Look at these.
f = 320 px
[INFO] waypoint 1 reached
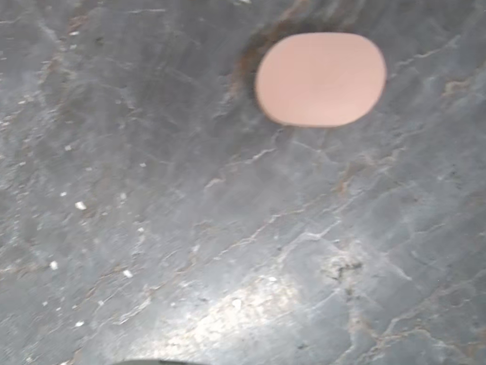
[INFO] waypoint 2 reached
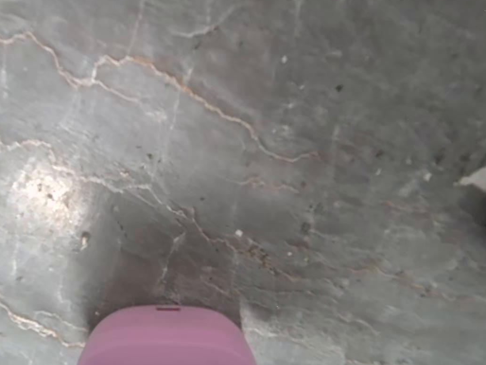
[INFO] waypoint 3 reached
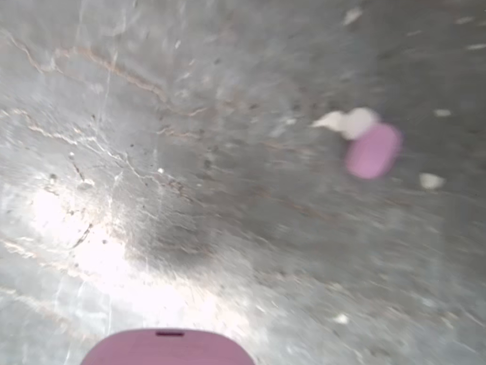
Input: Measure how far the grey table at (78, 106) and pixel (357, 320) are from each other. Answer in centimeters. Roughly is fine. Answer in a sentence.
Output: The grey table at (78, 106) and pixel (357, 320) are 17 centimetres apart.
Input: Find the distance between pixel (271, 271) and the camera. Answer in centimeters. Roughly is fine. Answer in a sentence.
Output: The depth of pixel (271, 271) is 16 centimetres.
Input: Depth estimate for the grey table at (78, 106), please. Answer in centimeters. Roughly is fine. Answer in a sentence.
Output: The range from the camera to the grey table at (78, 106) is 13 centimetres.
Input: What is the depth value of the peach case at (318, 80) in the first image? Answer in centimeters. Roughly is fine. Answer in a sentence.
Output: The distance between the lens and the peach case at (318, 80) in the first image is 18 centimetres.
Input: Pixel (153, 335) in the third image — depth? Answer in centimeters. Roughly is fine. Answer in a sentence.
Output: The distance from the camera to pixel (153, 335) in the third image is 9 centimetres.
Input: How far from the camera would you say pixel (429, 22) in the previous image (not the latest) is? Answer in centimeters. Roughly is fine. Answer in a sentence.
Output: Relative to the camera, pixel (429, 22) in the previous image (not the latest) sits at a depth of 11 centimetres.
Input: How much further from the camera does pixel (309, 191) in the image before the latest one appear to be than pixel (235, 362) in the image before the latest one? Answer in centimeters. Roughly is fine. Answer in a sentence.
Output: The offset in depth of pixel (309, 191) in the image before the latest one relative to pixel (235, 362) in the image before the latest one is 2 centimetres.
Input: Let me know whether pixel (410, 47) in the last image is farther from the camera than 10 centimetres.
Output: Yes
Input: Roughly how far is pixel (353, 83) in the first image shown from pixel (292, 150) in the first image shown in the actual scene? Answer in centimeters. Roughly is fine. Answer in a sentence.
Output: distance from pixel (353, 83) in the first image shown to pixel (292, 150) in the first image shown is roughly 5 centimetres
